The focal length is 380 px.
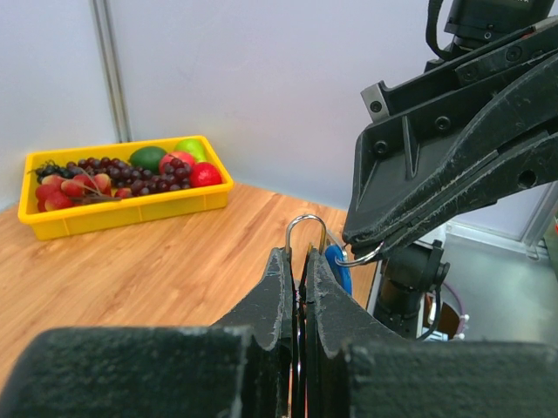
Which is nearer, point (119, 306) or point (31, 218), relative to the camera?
point (119, 306)

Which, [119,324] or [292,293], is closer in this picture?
[292,293]

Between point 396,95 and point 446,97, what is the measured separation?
0.099 ft

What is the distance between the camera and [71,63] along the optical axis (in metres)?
0.847

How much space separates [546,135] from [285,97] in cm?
72.1

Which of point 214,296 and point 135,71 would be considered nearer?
point 214,296

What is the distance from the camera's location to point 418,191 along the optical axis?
130 mm

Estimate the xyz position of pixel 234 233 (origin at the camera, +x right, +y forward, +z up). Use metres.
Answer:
(-0.086, 0.744, -0.049)

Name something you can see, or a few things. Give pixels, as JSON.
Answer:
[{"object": "keyring", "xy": [304, 225]}]

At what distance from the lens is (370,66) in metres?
0.729

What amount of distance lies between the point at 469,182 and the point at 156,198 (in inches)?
25.64

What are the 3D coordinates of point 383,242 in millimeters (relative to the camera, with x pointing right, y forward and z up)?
(36, 128, -12)

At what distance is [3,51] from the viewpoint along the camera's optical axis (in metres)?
0.713

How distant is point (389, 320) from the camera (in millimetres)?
579

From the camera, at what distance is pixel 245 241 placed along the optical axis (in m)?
0.726

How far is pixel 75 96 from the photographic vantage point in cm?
87.6

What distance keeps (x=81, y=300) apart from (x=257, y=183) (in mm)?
500

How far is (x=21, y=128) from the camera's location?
0.781m
